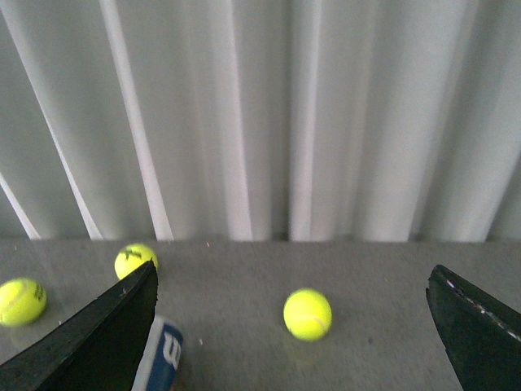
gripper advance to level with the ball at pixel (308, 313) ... 0.228 m
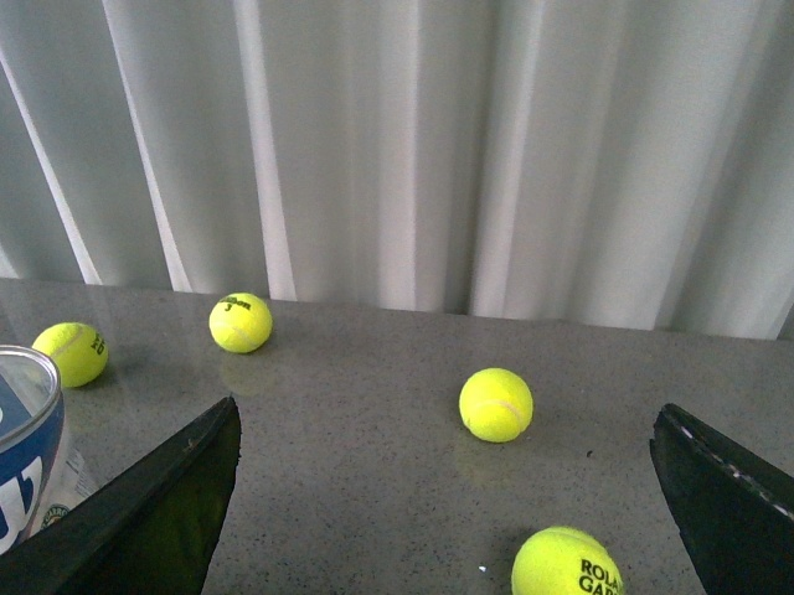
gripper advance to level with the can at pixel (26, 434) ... 0.076 m
